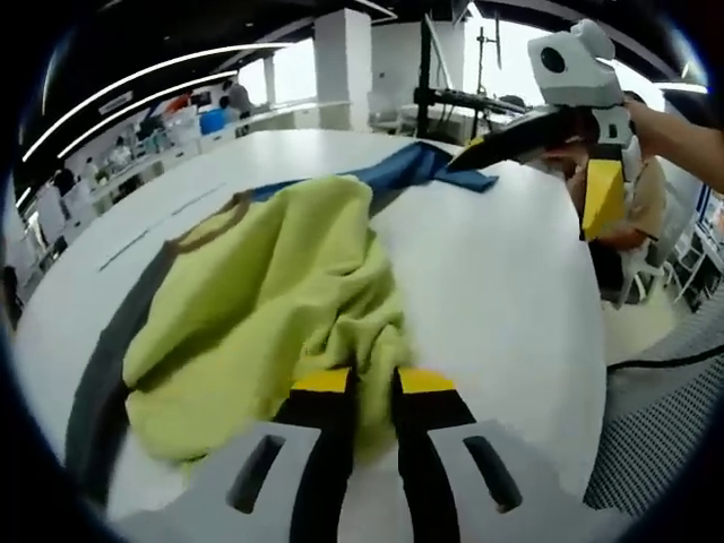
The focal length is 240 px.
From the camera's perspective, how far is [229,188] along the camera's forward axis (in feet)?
1.129

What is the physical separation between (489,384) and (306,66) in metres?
5.569

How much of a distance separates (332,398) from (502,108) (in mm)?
768

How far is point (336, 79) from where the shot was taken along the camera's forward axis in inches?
123.19

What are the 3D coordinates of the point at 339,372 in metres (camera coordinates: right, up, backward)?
(-0.014, -0.048, -0.100)

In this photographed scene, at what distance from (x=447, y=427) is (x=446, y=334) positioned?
0.081 m

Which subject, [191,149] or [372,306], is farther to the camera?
[191,149]

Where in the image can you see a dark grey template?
(108,362)

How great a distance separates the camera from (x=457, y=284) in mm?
171

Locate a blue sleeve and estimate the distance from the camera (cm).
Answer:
[424, 167], 33.3 cm

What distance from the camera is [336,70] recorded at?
301.2 centimetres

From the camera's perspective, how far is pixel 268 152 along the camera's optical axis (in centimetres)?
51.5

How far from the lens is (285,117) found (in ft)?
7.762

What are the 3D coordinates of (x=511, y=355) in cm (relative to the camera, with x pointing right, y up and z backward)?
(8.7, -5.5, -12.3)

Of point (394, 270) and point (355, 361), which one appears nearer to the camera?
point (355, 361)

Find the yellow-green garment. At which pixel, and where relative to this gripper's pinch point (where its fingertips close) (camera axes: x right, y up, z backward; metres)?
(283, 300), offset (-0.051, 0.030, -0.014)

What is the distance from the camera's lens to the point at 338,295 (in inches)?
5.05

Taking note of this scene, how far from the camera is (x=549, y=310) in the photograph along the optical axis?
146 mm

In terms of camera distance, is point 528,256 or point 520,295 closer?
point 520,295

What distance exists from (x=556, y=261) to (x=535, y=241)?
35 millimetres
